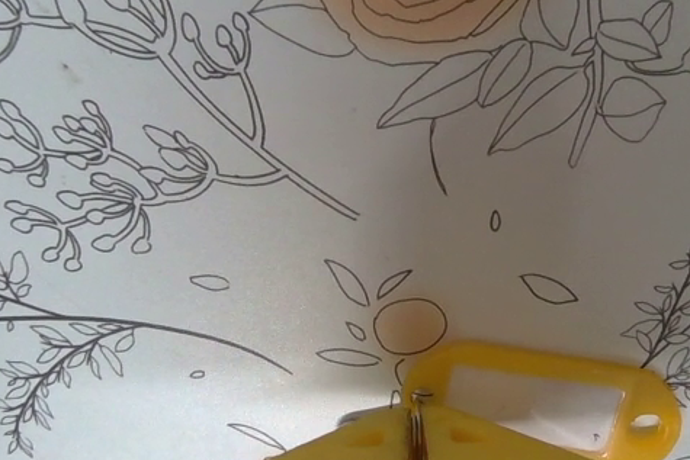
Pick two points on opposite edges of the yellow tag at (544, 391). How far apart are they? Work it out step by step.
True size ≈ 4.7 cm
Edges: (425, 354), (679, 434)
Size in the image = √((679 − 425)² + (434 − 354)²) = 266 px
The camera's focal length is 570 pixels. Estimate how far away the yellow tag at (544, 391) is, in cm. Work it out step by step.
Depth = focal length × true size / size in the image = 570 × 4.7 / 266 = 10.1 cm
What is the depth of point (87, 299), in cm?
10.2
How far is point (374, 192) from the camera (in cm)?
9.1
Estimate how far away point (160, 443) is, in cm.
11.1
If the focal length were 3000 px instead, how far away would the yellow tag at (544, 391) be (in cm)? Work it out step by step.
Depth = focal length × true size / size in the image = 3000 × 4.7 / 266 = 53.0 cm
